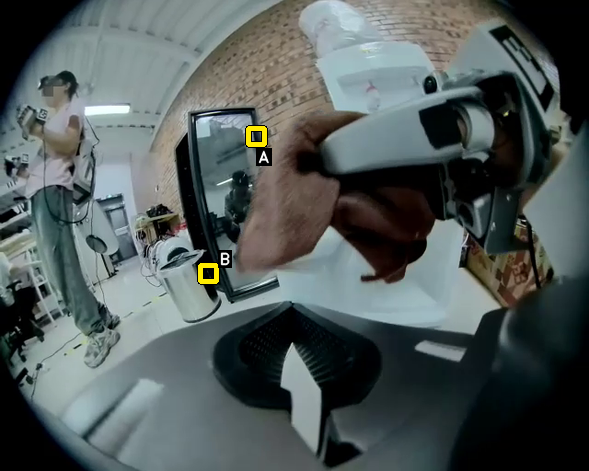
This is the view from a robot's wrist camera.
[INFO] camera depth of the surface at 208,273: 67.0 cm.
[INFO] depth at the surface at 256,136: 63.7 cm.
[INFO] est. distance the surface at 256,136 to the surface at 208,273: 78.2 cm.
